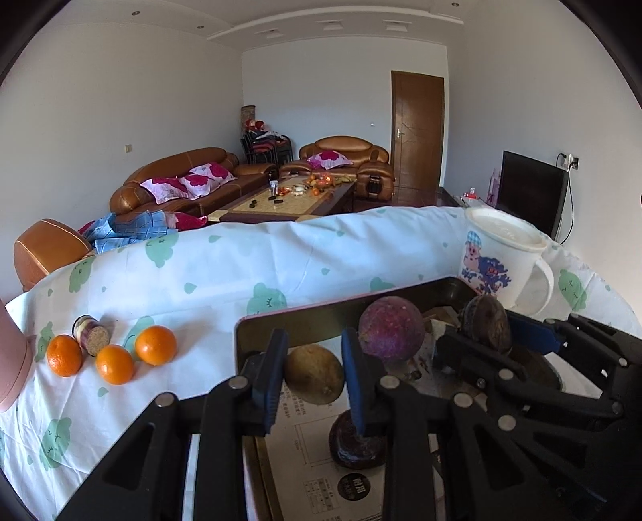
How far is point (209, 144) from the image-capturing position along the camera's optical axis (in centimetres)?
306.4

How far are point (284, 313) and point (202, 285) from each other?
0.376ft

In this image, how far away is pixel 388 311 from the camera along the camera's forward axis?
0.162 m

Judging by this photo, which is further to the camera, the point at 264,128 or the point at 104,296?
the point at 264,128

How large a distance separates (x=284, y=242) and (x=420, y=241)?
16.0 centimetres

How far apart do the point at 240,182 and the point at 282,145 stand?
142.9 cm

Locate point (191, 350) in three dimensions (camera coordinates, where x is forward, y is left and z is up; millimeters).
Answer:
(191, 109, -68)

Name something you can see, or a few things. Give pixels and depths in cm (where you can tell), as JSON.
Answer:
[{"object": "small jar", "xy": [92, 334]}, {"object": "dark tray", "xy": [304, 316], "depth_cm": 17.5}, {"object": "purple fruit", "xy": [391, 328], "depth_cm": 15.4}, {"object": "brown-green round fruit", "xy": [315, 374], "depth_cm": 9.6}, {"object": "dark fruit", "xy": [353, 445], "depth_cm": 10.7}]

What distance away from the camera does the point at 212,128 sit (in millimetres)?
3030

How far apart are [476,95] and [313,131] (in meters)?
2.665

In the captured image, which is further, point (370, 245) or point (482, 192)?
point (482, 192)

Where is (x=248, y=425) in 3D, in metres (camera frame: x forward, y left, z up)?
(0.064, 0.020, -0.047)

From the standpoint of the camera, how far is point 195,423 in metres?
0.063

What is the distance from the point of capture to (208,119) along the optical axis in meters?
2.897

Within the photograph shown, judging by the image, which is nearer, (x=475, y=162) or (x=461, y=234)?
(x=461, y=234)

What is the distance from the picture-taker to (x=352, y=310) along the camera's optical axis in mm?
188

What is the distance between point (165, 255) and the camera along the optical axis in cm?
23.2

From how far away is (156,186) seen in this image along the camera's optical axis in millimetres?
1836
